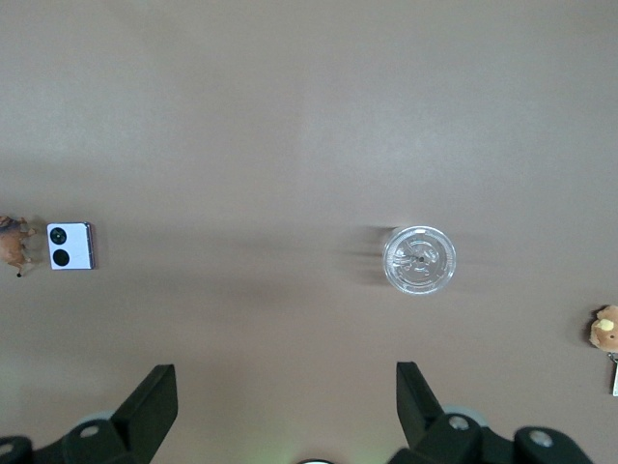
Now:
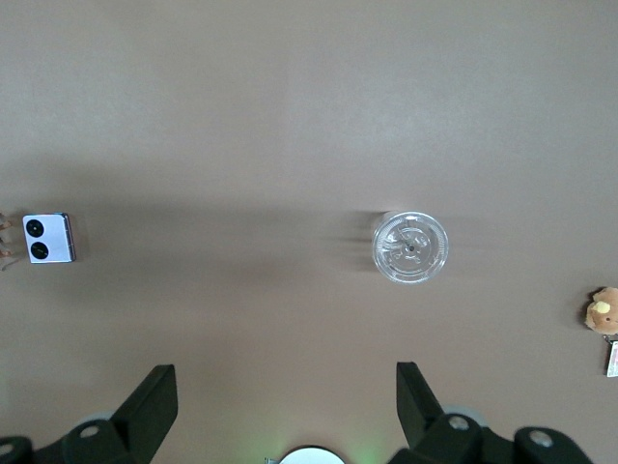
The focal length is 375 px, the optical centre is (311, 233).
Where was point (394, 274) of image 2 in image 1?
[404, 285]
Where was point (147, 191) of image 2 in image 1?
[166, 203]
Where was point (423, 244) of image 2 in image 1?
[431, 257]
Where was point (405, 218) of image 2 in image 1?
[414, 232]
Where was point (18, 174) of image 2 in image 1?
[46, 184]
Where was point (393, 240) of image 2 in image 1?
[402, 255]
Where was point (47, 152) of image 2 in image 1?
[74, 164]
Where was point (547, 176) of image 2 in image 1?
[550, 196]
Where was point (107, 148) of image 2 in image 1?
[131, 161]
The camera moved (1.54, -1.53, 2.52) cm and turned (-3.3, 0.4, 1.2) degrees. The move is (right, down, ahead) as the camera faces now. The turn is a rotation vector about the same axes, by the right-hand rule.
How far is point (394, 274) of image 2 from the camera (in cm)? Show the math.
Same point in image 1: (404, 285)
Lens distortion: small
Corrected for the turn = (404, 285) rotated by (3.3, -0.4, -1.2) degrees = (401, 261)
Parallax in y = 261 − 274 = -13 px
Pixels from centre = 261 − 233 = 28 px
Depth = (focal length × move down − pixels from centre × move ahead) ÷ parallax = (375 × (-1.53) − 28 × 2.52) ÷ (-13) = (-573.75 − 70.56) ÷ (-13) = -644.31 ÷ (-13) = 49.6 cm
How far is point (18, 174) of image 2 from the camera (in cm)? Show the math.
Same point in image 1: (46, 184)
Lens distortion: small
Corrected for the turn = (46, 184) rotated by (3.3, -0.4, -1.2) degrees = (38, 167)
Parallax in x = 38 − 18 = 20 px
Pixels from centre = 38 − 311 = -273 px
Depth = (focal length × move right − pixels from centre × move ahead) ÷ parallax = (375 × 1.54 − (-273) × 2.52) ÷ 20 = (577.5 − (-687.96)) ÷ 20 = 1265.46 ÷ 20 = 63.3 cm
